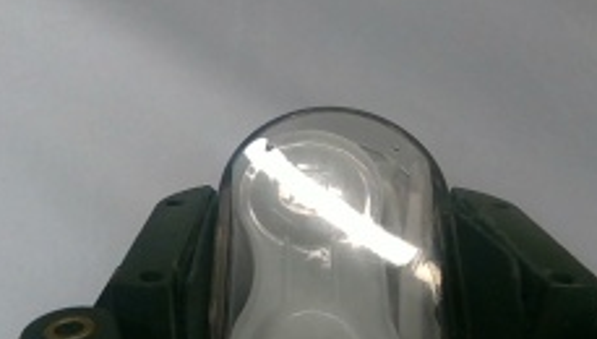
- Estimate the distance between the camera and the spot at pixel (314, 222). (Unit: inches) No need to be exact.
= 3
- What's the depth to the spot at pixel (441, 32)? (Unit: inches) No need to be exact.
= 6
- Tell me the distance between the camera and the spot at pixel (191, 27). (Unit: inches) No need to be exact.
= 6
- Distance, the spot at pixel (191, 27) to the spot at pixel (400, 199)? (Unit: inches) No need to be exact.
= 4
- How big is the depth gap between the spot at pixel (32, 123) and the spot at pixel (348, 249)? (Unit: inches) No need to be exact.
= 2
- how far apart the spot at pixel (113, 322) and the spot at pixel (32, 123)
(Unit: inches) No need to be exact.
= 3
